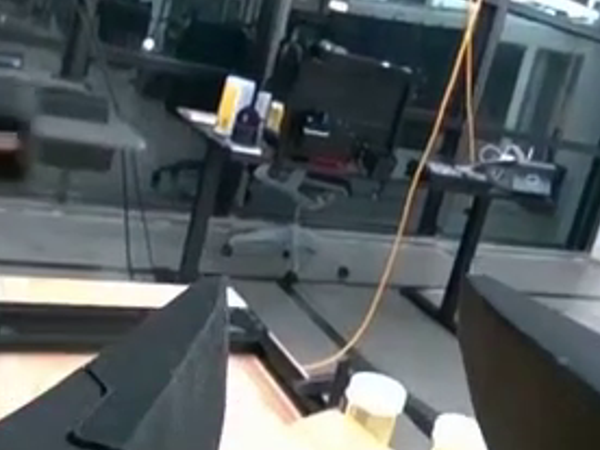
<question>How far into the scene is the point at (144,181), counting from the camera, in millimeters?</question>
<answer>Roughly 3941 mm from the viewpoint.</answer>
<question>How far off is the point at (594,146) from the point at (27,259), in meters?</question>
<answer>It's about 4.154 m.</answer>
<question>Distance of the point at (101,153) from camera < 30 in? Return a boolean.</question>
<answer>true</answer>
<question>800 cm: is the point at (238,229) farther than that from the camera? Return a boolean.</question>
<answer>false</answer>
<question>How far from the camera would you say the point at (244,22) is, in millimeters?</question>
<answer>The camera is 3866 mm from the point at (244,22).</answer>
